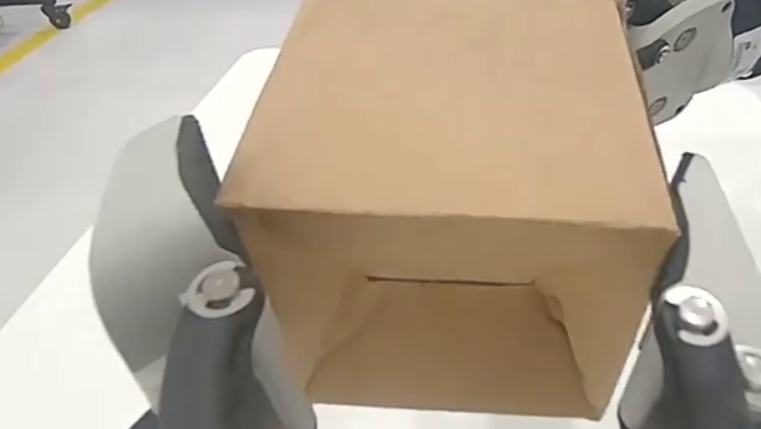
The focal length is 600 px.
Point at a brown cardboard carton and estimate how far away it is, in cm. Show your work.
Pixel: (444, 190)
Edge pixels: (233, 159), (676, 234)
Apparent size = √((676 - 233)² + (234 - 159)²) = 449 px
Actual size ≈ 8.0 cm
Depth = focal length × actual size / apparent size = 600 × 8.0 / 449 = 10.7 cm
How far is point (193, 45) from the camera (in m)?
2.118
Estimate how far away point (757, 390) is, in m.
0.078
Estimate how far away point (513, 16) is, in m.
0.142
